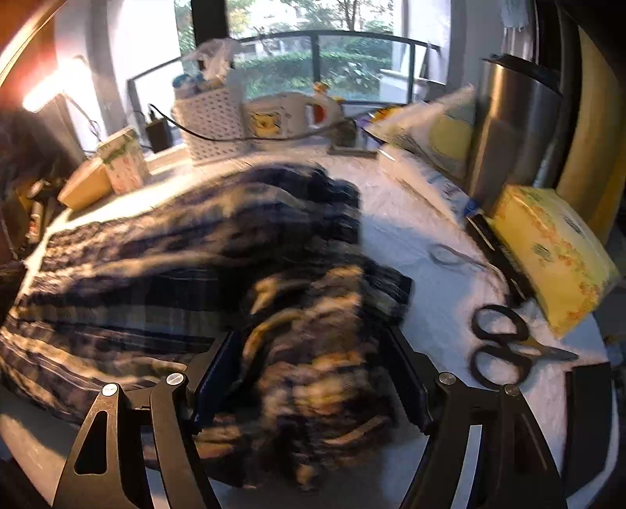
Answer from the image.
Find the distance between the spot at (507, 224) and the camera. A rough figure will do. ~15 centimeters
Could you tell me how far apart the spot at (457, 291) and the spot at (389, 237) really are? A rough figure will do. ~7 centimeters
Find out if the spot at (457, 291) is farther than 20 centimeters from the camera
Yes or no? No
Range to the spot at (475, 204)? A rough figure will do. ~19 centimeters
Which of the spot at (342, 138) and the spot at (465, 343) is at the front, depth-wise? The spot at (465, 343)
